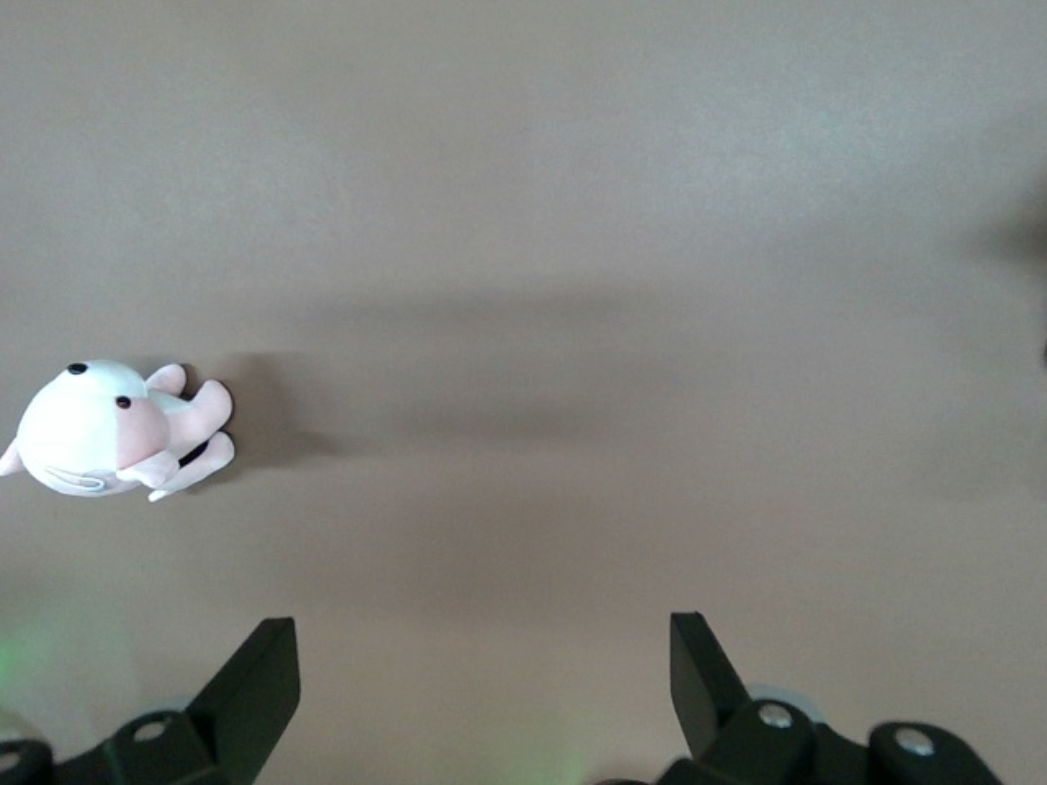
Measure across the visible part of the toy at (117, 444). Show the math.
Physical size ≈ 10.8 cm
Edge pixels: (114, 493), (123, 364)
Size in pixels = √((123 - 114)² + (493 - 364)²) = 129 px
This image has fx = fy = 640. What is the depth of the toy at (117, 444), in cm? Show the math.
Depth = focal length · physical size / size in pixels = 640 · 10.8 / 129 = 53.6 cm
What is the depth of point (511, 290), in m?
0.547
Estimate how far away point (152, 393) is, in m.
0.559
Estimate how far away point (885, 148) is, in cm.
45.8
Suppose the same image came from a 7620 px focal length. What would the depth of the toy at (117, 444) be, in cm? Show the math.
Depth = focal length · physical size / size in pixels = 7620 · 10.8 / 129 = 638.0 cm
